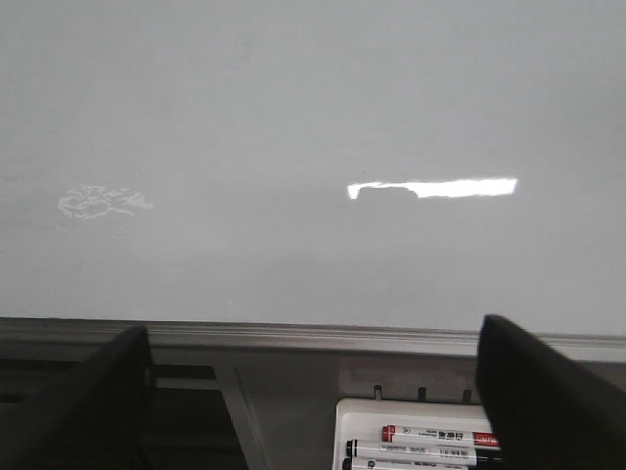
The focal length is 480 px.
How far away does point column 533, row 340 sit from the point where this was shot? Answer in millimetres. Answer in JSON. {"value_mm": 99}
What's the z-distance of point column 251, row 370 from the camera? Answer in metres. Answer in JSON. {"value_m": 0.436}
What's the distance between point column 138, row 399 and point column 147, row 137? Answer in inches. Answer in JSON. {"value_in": 11.1}
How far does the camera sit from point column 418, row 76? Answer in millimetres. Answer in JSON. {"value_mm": 320}
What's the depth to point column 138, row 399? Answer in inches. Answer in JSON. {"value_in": 4.1}
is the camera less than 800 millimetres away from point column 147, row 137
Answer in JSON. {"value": true}
